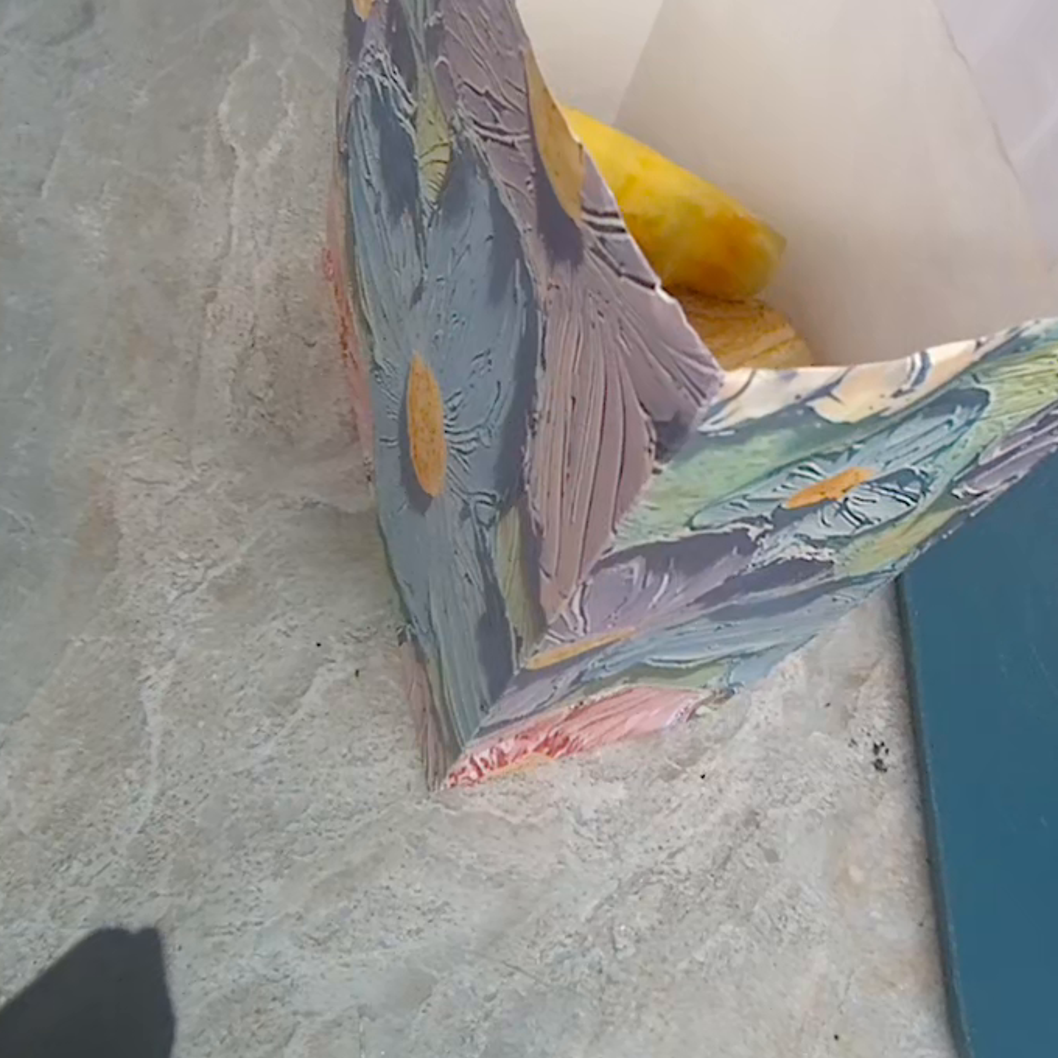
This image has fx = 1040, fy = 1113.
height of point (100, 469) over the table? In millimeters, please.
0 mm
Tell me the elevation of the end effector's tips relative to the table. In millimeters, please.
271 mm
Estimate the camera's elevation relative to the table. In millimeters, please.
372 mm
